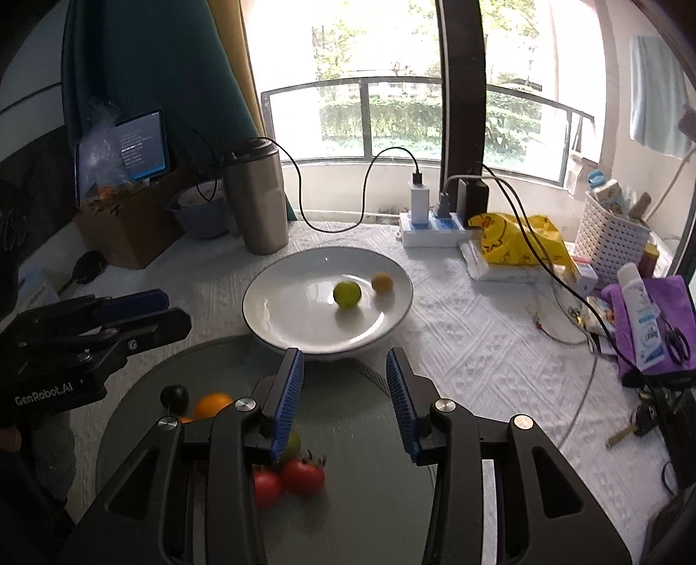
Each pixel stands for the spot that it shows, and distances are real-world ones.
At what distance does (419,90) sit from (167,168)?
159.7cm

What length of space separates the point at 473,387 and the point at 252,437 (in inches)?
7.64

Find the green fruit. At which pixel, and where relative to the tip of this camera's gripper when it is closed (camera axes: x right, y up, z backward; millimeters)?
(347, 294), offset (3, 27, -147)

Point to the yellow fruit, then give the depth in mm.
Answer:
(382, 283), 289 mm

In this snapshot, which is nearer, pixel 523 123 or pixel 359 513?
pixel 359 513

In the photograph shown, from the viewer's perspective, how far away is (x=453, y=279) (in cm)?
31.3

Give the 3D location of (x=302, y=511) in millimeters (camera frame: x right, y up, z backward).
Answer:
(-28, -153, -130)

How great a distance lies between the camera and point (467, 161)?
1.264 ft

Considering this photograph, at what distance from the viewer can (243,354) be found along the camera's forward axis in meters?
0.247

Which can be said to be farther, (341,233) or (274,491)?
(341,233)

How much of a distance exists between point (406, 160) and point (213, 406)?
1.866 meters

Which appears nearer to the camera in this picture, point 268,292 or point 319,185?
point 268,292

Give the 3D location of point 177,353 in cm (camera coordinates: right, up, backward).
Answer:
(-18.3, -7.7, -24.8)

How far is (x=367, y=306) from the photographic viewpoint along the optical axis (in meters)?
0.281

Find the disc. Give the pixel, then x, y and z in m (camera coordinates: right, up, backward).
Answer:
(348,413), at (0.004, -0.101, -0.193)

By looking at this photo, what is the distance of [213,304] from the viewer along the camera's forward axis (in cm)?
31.2

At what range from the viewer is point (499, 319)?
25.1 centimetres

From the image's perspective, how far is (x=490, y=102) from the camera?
1253mm

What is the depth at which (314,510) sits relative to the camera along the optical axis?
0.429ft

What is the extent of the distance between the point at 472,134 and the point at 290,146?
1.785 m
